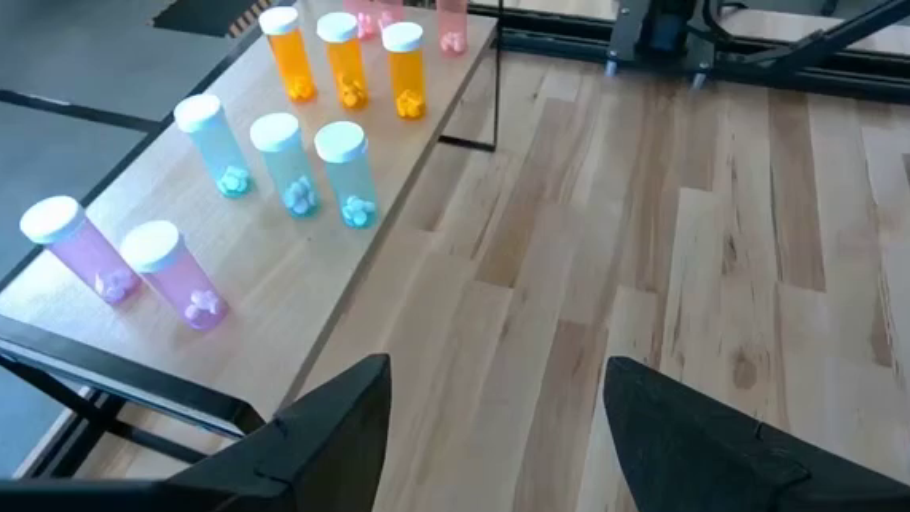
Suppose the pink bottle located at (54, 224) is pushed on its right side, camera view. Does it slide toward the orange bottle located at (300, 86)? -> no
Suppose the pink bottle located at (54, 224) and the orange bottle located at (300, 86) switched positions. On which side of the pink bottle located at (54, 224) would the orange bottle located at (300, 86) then be, right or left? -> left
Would the pink bottle located at (54, 224) lead if the pink bottle located at (54, 224) and the orange bottle located at (300, 86) got reeled in toward the camera together? -> yes
Would it be correct to say the pink bottle located at (54, 224) sits farther from the lens than the orange bottle located at (300, 86)? -> no
